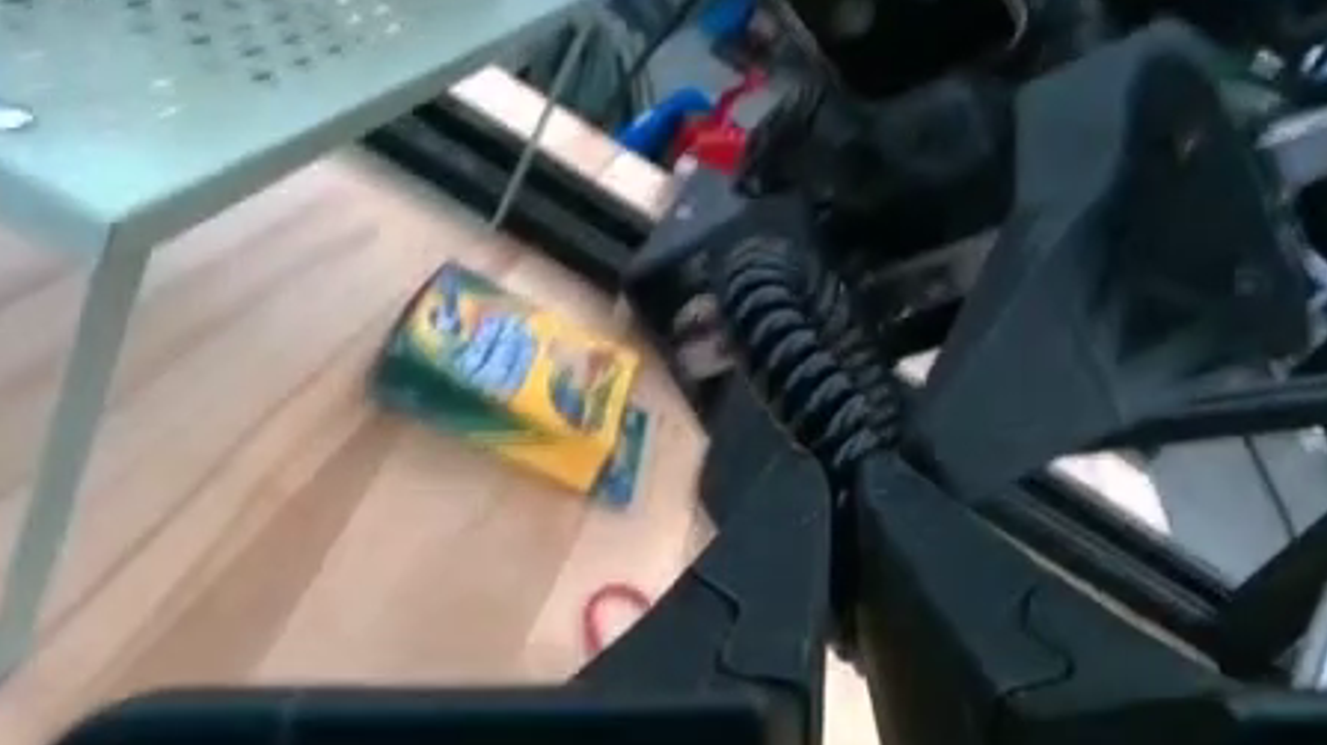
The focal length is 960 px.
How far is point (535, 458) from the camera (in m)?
0.39
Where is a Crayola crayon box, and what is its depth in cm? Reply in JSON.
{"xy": [497, 372], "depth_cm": 39.3}
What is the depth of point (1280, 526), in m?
3.18
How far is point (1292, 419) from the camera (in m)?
0.50
